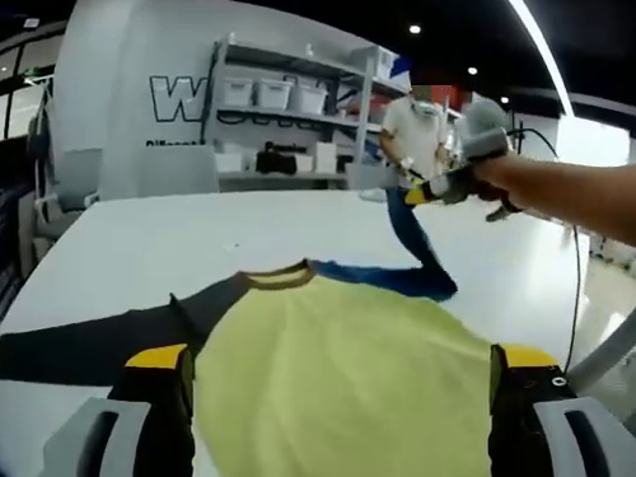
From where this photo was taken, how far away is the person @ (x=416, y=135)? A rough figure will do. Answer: roughly 64 inches
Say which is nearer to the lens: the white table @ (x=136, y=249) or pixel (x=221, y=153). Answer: the white table @ (x=136, y=249)
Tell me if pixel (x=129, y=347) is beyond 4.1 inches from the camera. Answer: yep
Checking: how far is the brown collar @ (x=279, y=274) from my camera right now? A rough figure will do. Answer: roughly 18 inches
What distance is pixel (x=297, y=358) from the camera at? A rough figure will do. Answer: roughly 11 inches
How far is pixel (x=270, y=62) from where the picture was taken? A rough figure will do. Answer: roughly 87 inches
